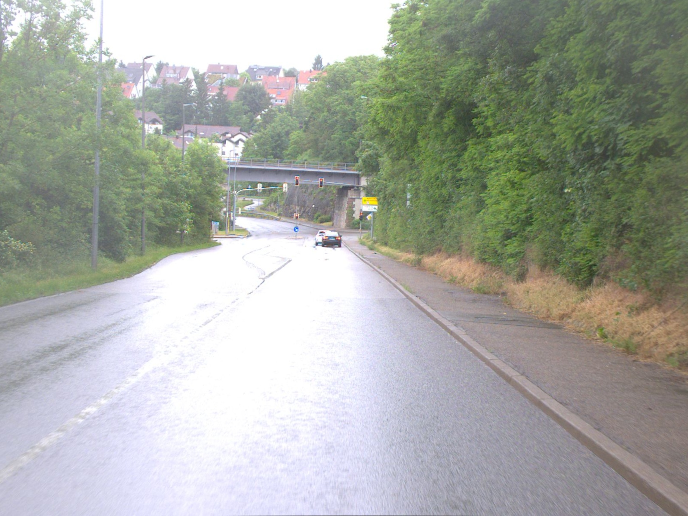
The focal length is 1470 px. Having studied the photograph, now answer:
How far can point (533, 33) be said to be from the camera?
36036 mm

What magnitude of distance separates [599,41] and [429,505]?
18951 millimetres

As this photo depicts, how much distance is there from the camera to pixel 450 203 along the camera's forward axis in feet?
209

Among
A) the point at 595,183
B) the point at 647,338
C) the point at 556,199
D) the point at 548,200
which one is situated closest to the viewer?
the point at 647,338

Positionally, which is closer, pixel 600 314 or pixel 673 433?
pixel 673 433

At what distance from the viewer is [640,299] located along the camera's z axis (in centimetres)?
2396

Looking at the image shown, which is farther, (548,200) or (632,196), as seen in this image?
(548,200)

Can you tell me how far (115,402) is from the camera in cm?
1309

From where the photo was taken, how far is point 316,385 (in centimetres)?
1466

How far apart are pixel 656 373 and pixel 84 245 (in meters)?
35.7

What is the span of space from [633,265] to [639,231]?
0.92 m

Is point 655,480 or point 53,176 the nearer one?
point 655,480

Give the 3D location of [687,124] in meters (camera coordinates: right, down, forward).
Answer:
(4.77, -1.85, 20.46)

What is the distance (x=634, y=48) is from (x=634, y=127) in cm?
137

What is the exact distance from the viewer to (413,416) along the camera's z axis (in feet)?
40.4

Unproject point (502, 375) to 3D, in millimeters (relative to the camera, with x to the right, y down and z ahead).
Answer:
(1721, 1273, 16030)

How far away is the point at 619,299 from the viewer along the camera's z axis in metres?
25.0

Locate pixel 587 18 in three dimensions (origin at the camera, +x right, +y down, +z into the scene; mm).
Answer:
(4549, -4455, 27528)

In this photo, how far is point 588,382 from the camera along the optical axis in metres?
15.0

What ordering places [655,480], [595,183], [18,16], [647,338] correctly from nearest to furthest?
1. [655,480]
2. [647,338]
3. [595,183]
4. [18,16]

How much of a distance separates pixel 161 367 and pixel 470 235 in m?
36.2

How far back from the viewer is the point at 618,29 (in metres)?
25.2

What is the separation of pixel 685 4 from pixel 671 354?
5.55 meters
